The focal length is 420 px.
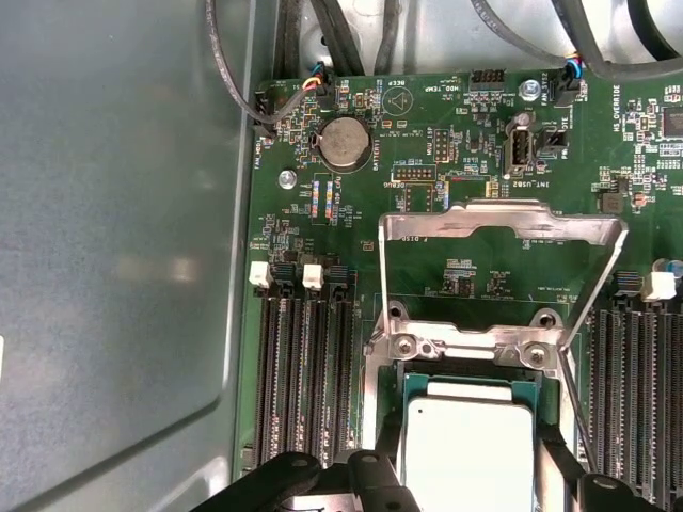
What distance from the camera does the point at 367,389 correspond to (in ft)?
0.51

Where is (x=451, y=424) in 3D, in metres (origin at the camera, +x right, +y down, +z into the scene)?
(0.040, 0.057, 0.151)

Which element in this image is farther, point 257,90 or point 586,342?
point 257,90

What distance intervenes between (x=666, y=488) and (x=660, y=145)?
0.11m

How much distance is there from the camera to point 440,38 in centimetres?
17.6

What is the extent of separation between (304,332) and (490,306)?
0.227 feet

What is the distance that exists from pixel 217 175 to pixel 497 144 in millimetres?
103

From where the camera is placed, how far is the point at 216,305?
6.21 inches

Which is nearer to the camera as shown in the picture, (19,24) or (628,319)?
(19,24)

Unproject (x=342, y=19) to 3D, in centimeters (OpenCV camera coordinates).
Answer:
(0.1, -10.4, 17.8)

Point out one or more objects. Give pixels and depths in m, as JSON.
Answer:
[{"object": "silvery metal cpu cover", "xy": [503, 222], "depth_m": 0.103}]

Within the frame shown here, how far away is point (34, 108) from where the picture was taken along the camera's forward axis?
0.271 feet

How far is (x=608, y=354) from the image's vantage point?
142 mm

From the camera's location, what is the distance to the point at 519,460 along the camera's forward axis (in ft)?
0.47

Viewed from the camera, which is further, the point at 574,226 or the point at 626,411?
the point at 626,411

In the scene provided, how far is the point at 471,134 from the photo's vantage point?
156mm

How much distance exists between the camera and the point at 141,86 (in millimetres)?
112
